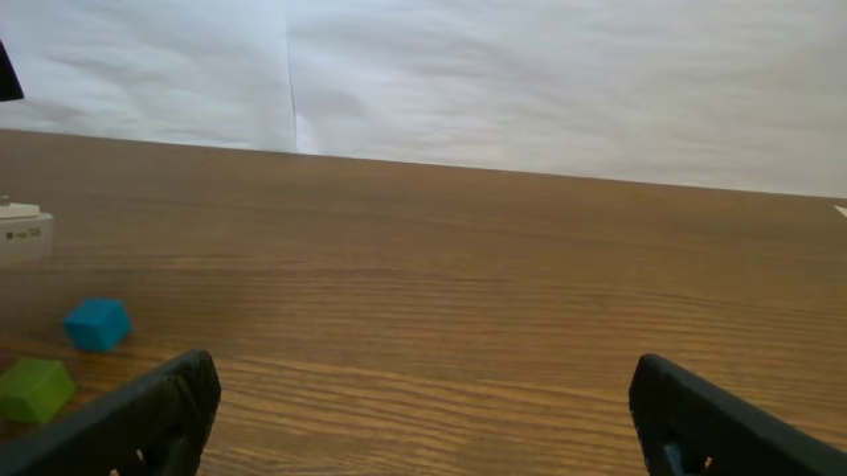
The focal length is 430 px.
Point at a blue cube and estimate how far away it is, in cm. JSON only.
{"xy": [98, 324], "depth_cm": 30.5}
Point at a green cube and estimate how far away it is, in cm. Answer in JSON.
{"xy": [37, 388], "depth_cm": 25.5}
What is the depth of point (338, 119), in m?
0.616
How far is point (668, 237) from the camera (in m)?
0.493
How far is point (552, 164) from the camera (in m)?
0.622
